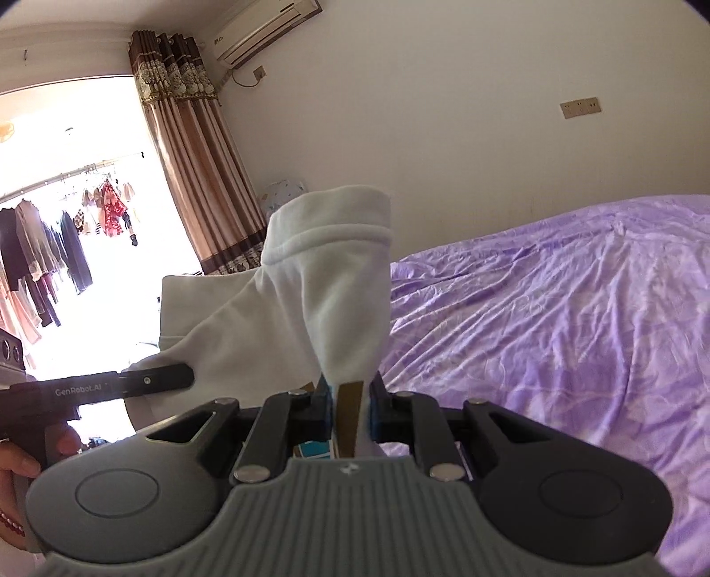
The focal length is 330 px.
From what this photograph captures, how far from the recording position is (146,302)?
2.285m

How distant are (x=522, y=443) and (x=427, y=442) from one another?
2.5cm

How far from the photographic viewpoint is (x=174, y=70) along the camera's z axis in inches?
62.05

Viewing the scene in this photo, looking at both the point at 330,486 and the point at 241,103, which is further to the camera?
the point at 241,103

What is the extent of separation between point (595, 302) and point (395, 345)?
1.512 feet

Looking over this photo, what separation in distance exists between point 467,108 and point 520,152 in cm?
38.5

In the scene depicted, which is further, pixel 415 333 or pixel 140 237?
pixel 140 237

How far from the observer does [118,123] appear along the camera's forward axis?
1.759 meters

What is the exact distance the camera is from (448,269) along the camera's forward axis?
104.6cm

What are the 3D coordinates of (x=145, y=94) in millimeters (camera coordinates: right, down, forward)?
(-1222, -1211, 1431)

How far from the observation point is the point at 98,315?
6.592ft

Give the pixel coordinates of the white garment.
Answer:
(329, 284)

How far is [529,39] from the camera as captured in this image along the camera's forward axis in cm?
120.2

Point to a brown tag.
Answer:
(349, 413)

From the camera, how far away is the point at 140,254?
2.230 m

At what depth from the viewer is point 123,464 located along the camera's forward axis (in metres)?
0.050

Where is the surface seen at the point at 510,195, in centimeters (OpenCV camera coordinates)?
(90.2, -56.8, 165.3)

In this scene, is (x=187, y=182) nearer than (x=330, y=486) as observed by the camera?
No

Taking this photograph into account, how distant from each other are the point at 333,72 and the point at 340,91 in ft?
0.468
